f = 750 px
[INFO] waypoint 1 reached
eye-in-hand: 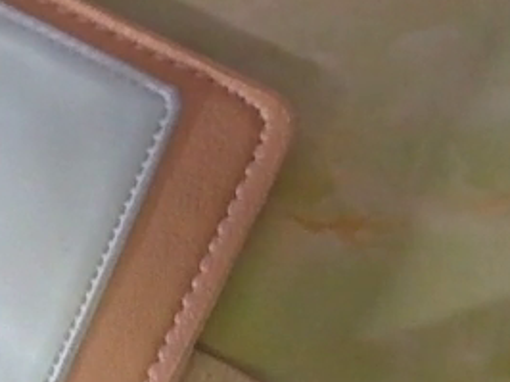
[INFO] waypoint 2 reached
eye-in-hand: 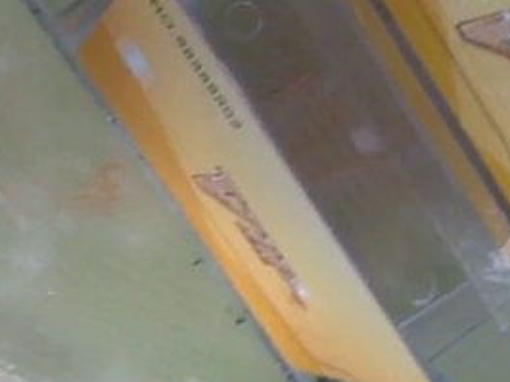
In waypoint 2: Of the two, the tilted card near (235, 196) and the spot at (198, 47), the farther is the tilted card near (235, 196).
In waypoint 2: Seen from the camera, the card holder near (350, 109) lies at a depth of 0.17 meters.
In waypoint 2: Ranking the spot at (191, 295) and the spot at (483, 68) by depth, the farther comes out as the spot at (191, 295).
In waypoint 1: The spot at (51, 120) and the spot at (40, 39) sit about 0.01 meters from each other.
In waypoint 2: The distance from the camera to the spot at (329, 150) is 0.17 meters.
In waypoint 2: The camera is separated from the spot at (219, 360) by 0.18 meters.
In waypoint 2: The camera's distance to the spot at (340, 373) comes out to 0.15 meters.
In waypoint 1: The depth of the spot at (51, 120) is 0.11 meters.
